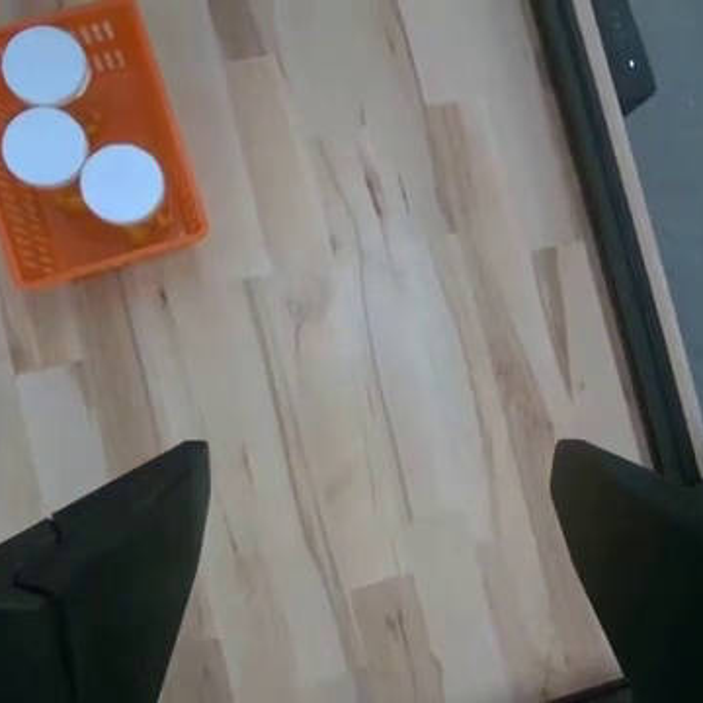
Q: For a two-finger grasp, how wide is the white cap @ <122, 176> in cm?
A: Approximately 4.5cm.
